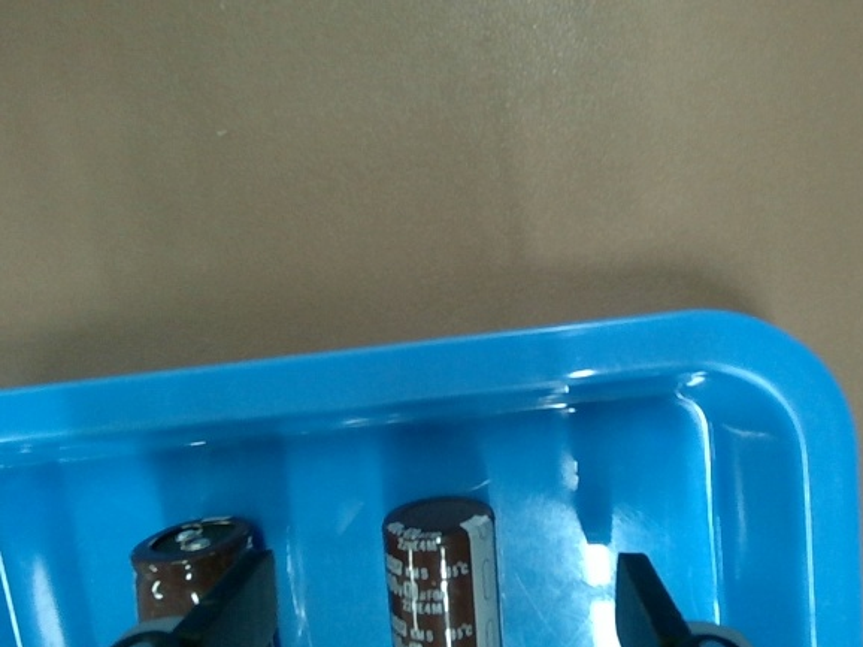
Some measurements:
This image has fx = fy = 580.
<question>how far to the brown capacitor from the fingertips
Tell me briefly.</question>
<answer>My estimate: 21 mm.</answer>
